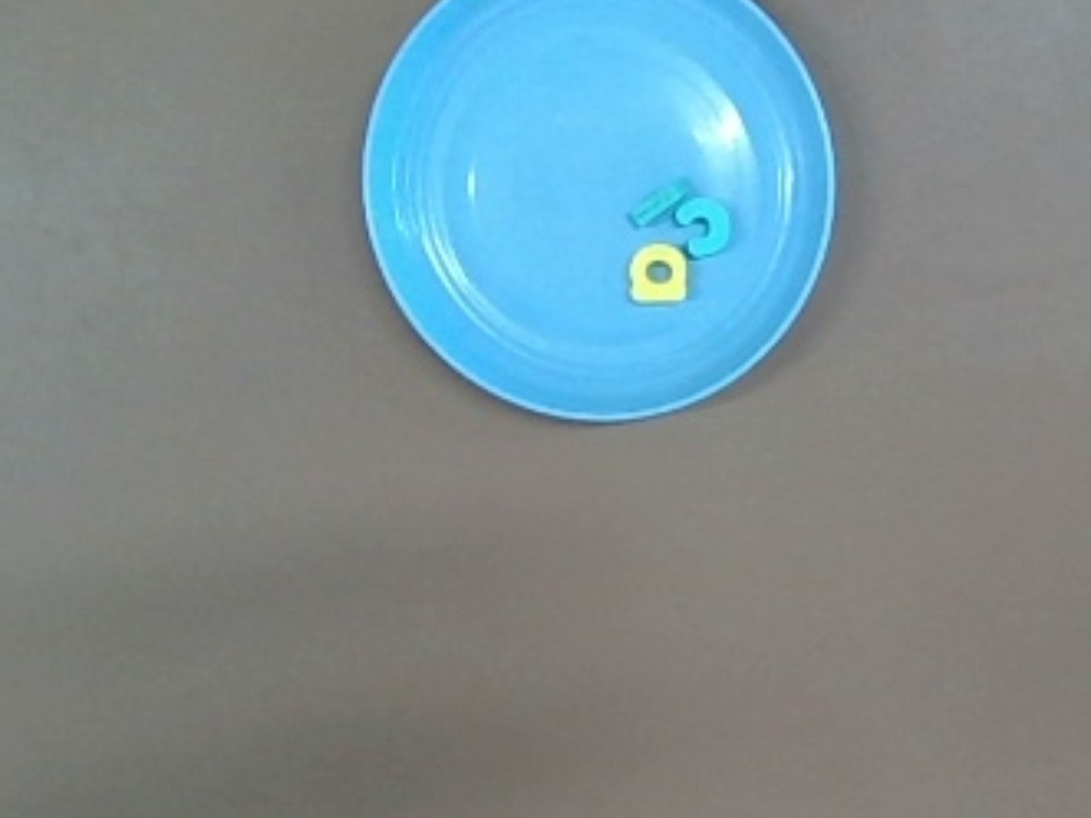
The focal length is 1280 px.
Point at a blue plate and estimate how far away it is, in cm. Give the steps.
Position in the image: (588, 80)
Edges: (367, 181), (832, 181)
Span in the image = 832 - 367 = 465 px
Actual span ≈ 19.4 cm
Distance = focal length · actual span / span in the image = 1280 · 19.4 / 465 = 53.4 cm
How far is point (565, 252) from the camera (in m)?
0.555
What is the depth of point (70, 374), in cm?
56.6
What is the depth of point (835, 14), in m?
0.547
